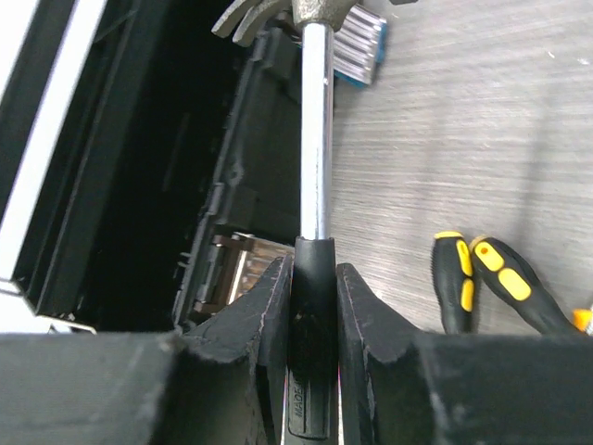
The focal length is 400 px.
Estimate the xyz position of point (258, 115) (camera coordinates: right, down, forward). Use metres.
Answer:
(-0.027, -0.079, 0.297)

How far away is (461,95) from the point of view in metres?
0.295

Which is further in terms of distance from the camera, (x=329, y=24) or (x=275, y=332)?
(x=329, y=24)

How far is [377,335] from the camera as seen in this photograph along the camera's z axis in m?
0.079

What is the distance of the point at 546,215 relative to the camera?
23.4cm

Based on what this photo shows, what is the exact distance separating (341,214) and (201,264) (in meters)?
0.128

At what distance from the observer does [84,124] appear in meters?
0.454

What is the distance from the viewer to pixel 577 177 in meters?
0.227

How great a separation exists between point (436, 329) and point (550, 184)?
0.117 metres

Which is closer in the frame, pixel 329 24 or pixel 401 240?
pixel 329 24

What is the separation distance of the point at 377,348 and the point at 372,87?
1.076 feet

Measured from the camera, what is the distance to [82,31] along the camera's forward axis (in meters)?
0.461

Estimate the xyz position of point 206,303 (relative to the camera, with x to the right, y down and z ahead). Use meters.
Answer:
(-0.061, 0.055, 0.278)

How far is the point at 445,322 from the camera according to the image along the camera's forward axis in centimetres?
24.4

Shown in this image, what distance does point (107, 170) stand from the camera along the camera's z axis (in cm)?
36.1

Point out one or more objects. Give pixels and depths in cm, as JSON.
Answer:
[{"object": "hammer", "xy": [316, 139], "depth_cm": 12.3}]

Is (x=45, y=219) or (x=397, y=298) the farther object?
(x=45, y=219)

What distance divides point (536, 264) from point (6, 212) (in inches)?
18.76
